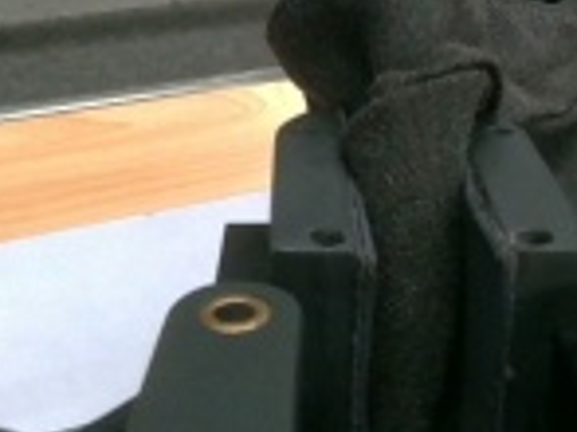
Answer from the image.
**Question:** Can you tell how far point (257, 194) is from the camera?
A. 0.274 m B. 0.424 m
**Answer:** B

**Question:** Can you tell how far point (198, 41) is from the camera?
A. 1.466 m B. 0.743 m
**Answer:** A

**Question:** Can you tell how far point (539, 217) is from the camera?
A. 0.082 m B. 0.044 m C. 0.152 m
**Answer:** A

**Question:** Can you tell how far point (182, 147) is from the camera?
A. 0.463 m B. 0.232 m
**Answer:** A

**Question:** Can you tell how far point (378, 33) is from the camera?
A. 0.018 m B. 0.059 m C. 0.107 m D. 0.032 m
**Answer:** C

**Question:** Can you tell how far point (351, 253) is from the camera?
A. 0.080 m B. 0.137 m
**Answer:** A

